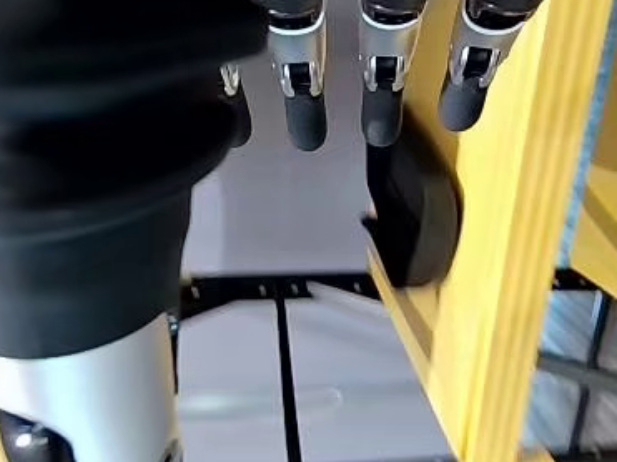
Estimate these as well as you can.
1. How far off is pixel column 17, row 304 from whoever took this picture in cm?
6.5 centimeters
2. distance from camera to pixel column 489, row 299 in cm?
36.2 centimeters
3. How far away does pixel column 47, row 321 sit from the point where this was shot in cm?
6.7 centimeters
4. So how far is pixel column 47, row 321 from pixel column 409, row 14 in cm?
10.1 centimeters
5. Give me the depth of pixel column 409, row 14. Report lengths in cm.
12.3 centimeters
6. Tell me the distance between pixel column 454, row 205 and pixel column 489, row 299. Report lengths in cm.
8.0 centimeters
